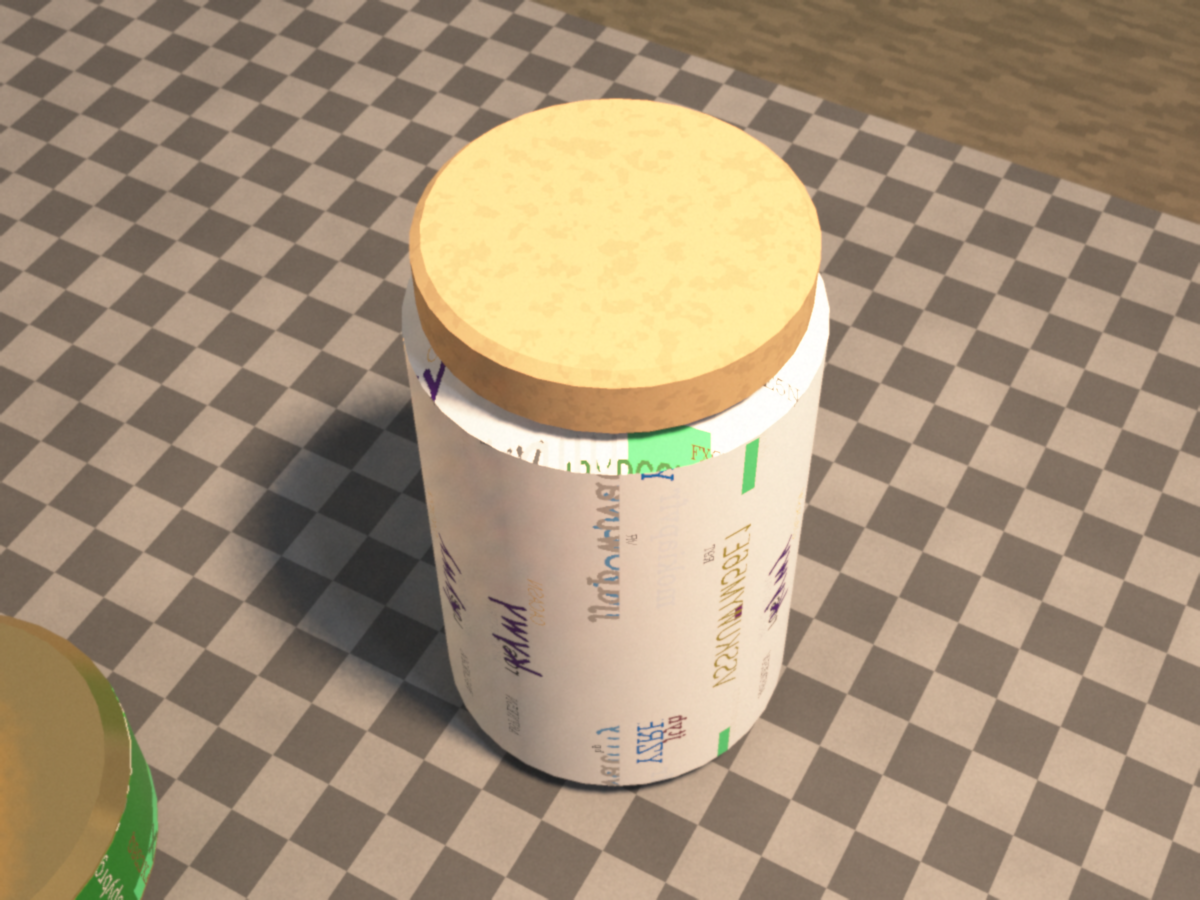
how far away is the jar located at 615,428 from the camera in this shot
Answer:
27.2 cm, roughly.
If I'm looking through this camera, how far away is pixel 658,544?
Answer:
That's 29.3 cm.
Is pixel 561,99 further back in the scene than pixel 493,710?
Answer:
yes
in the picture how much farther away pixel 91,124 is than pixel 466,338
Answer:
My estimate is 23.5 cm.
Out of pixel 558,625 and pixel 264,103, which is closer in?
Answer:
It looks like pixel 558,625 is nearer.
